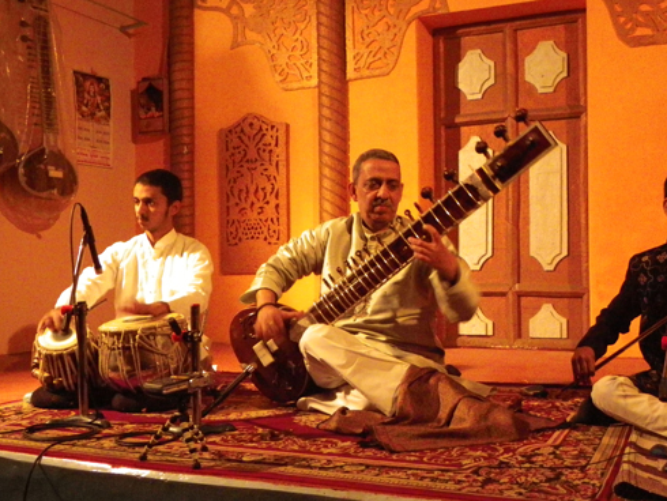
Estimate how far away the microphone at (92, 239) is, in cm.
264.6
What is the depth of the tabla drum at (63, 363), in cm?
305.1
